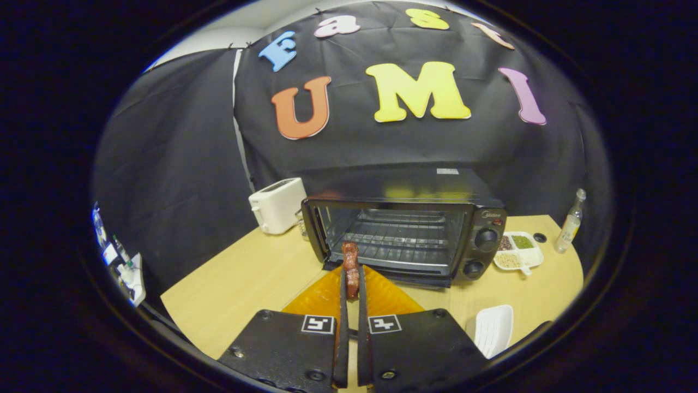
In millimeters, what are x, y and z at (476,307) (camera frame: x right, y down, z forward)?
(223, 224, 192)

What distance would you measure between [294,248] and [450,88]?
81.4 cm

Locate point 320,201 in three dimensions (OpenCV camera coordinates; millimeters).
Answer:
(-58, 5, 302)

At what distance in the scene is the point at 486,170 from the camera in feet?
1.608

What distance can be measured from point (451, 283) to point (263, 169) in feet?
3.136

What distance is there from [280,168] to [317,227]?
0.582 m

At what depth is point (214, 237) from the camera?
0.679 m

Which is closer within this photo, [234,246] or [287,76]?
[234,246]

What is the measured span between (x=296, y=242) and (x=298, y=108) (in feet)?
2.048

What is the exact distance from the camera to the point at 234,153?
30.60 inches

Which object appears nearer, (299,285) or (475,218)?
(475,218)

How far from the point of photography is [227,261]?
1.332 ft

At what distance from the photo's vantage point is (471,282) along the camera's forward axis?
0.256 meters

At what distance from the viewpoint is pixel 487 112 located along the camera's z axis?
0.405 meters

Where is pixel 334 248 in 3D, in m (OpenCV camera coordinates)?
(-0.043, 0.123, 0.372)

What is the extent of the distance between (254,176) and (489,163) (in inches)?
44.22

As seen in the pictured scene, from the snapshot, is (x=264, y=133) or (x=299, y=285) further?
(x=264, y=133)

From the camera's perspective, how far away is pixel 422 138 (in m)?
0.542

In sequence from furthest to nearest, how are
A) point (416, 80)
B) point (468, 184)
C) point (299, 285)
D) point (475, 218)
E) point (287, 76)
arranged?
point (287, 76) → point (416, 80) → point (299, 285) → point (468, 184) → point (475, 218)

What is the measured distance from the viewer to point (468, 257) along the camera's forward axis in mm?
223

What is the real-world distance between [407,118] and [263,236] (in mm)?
702

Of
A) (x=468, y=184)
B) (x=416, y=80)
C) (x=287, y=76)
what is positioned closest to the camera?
(x=468, y=184)

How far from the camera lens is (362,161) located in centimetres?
64.6
